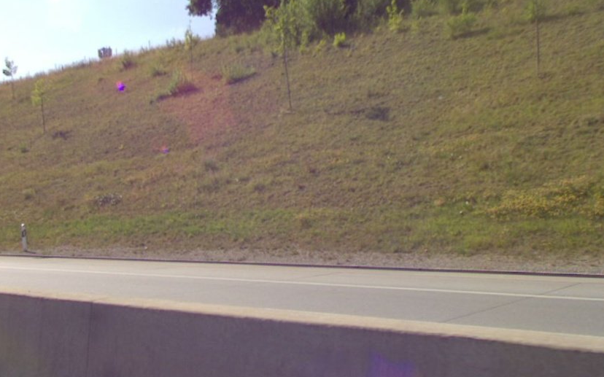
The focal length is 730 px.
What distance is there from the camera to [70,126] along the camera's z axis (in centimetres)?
4929

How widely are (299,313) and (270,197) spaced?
16.2 metres

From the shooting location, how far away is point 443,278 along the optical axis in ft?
49.0

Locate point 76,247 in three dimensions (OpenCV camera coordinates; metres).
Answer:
(-8.47, 2.16, 26.50)

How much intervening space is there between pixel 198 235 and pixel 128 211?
19.3 feet

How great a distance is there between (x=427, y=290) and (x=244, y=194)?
14915mm

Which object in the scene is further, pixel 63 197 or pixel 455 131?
pixel 63 197

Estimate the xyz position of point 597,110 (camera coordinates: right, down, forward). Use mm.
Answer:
(9087, -2341, 24149)

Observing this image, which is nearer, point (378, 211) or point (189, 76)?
point (378, 211)

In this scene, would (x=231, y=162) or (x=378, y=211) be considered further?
(x=231, y=162)

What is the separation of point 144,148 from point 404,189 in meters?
18.3

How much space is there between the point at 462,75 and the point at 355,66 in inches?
336

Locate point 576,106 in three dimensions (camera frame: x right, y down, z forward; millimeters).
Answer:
(8755, -2540, 24987)

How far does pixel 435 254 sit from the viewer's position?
61.1 ft

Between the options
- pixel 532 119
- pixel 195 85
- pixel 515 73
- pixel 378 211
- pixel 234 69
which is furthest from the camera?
pixel 195 85

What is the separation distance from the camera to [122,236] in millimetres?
26434

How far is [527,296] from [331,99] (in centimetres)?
2391

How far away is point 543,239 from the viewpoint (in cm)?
1798

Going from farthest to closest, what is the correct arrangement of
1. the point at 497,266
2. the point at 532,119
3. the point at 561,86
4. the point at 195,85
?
the point at 195,85, the point at 561,86, the point at 532,119, the point at 497,266

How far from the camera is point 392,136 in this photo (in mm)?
27719

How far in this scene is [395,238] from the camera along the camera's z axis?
20196 millimetres

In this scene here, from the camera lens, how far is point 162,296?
1181 centimetres

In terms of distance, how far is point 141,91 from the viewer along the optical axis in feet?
174
